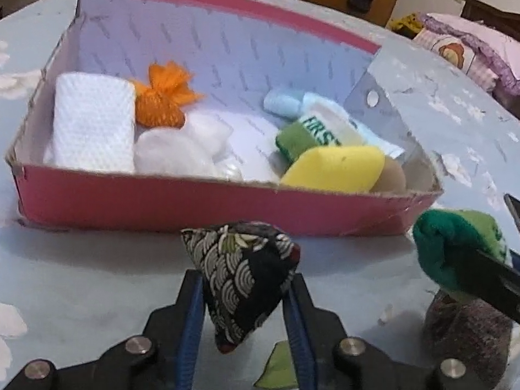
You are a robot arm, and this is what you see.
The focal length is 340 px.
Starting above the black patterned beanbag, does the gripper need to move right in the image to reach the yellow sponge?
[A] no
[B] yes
[B] yes
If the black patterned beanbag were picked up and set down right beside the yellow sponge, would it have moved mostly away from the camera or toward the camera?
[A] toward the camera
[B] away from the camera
[B] away from the camera
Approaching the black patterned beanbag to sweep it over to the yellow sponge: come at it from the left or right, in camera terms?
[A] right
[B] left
[B] left
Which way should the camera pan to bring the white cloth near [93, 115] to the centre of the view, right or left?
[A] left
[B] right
[A] left
